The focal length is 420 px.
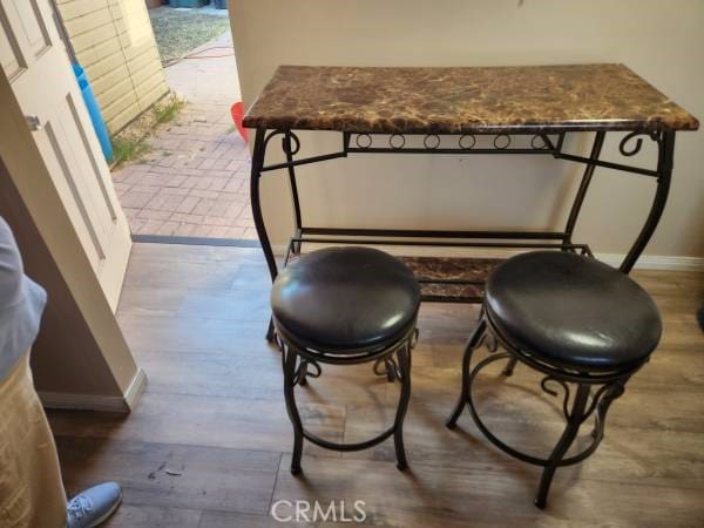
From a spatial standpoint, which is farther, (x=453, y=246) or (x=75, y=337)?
(x=453, y=246)

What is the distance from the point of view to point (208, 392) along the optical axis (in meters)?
1.57

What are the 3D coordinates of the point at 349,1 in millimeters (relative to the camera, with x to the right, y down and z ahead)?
(-10, -917, 1485)

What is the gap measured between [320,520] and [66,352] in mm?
932

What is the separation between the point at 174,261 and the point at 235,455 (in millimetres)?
1158

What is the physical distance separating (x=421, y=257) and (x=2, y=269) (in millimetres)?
1502

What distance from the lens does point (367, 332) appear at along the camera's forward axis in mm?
977

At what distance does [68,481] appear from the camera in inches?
51.6

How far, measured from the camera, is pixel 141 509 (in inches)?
49.1

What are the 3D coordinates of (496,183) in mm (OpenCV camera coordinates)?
(629, -349, 1844)

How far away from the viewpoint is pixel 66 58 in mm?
1860

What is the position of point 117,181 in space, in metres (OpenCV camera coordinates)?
(-1.61, -0.57, 2.91)

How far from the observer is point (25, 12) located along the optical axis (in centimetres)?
151

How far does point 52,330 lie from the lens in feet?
4.15

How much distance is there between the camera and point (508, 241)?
199 centimetres

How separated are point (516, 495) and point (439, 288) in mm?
747

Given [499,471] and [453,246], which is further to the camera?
[453,246]

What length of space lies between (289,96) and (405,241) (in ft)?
3.00

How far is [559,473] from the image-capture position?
51.6 inches

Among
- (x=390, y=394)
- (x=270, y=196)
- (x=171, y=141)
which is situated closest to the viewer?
(x=390, y=394)

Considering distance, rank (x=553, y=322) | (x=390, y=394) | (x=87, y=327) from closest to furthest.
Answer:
(x=553, y=322), (x=87, y=327), (x=390, y=394)

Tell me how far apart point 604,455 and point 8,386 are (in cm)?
160

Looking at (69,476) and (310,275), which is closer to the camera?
(310,275)
